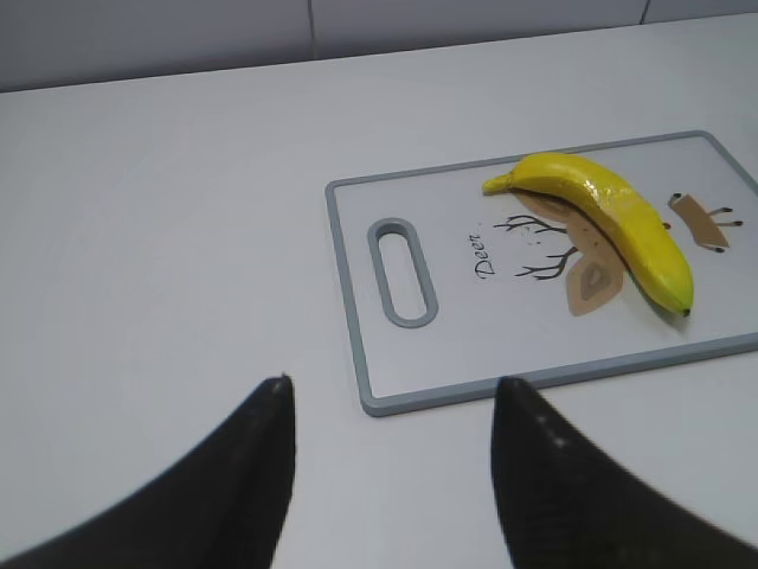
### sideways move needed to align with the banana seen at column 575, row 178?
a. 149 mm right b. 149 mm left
a. 149 mm right

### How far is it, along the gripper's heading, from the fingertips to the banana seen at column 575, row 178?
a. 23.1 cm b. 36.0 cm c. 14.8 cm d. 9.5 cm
b. 36.0 cm

